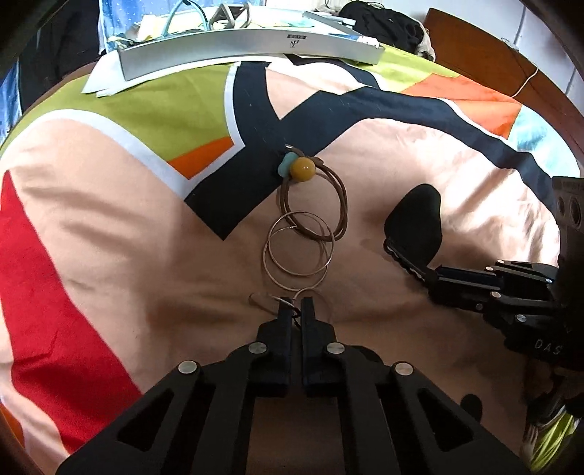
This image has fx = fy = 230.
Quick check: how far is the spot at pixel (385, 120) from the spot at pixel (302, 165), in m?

0.143 m

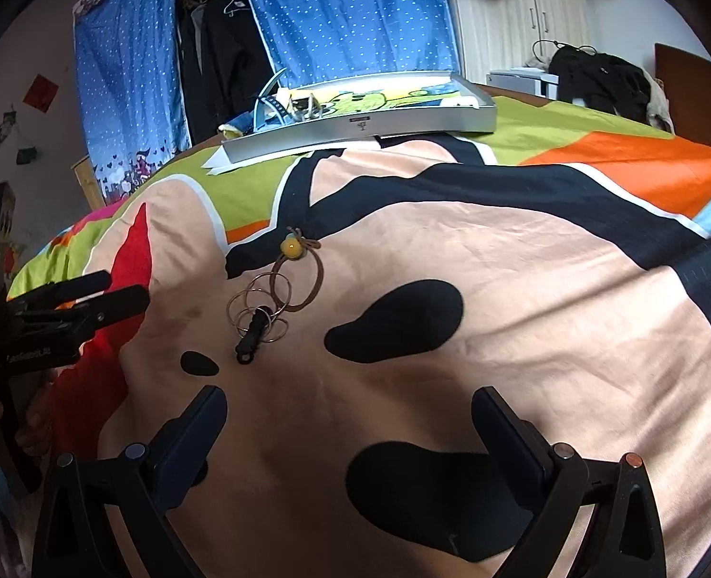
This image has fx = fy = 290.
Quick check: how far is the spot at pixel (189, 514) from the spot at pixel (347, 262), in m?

0.212 m

